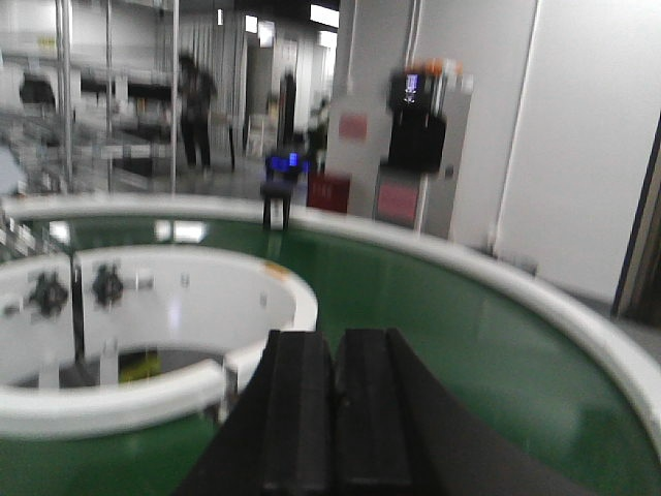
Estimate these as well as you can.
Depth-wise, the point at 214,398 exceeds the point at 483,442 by 0.633 metres.
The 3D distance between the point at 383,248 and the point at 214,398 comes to 0.842 metres.
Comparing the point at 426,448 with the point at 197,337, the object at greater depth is the point at 197,337.
